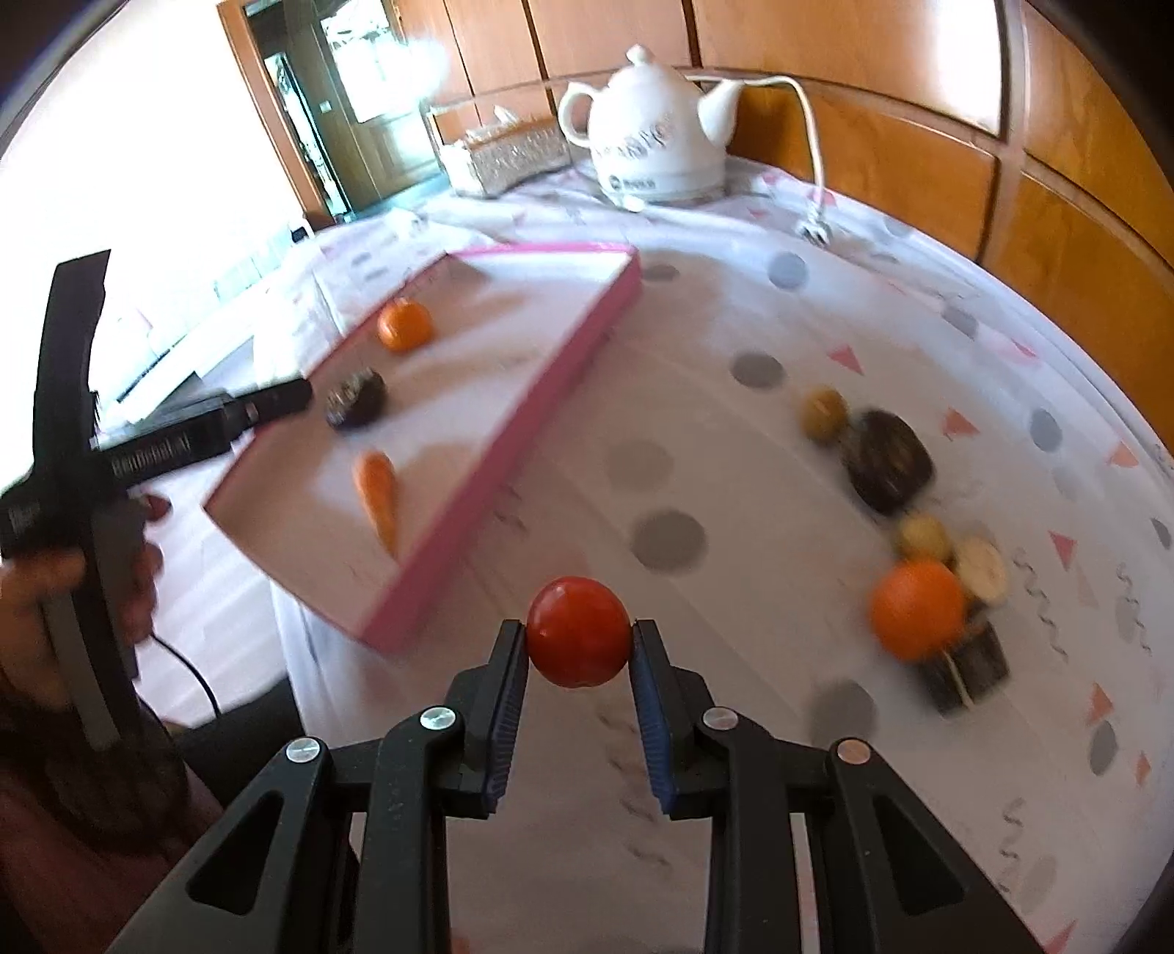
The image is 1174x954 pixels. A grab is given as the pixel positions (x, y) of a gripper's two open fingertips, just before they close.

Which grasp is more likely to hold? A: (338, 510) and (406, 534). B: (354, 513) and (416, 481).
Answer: B

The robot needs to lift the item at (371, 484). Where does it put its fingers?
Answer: [[351, 519], [417, 494]]

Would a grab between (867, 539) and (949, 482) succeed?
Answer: No

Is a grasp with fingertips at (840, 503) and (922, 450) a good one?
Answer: Yes

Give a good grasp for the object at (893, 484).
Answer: [[813, 488], [939, 454]]

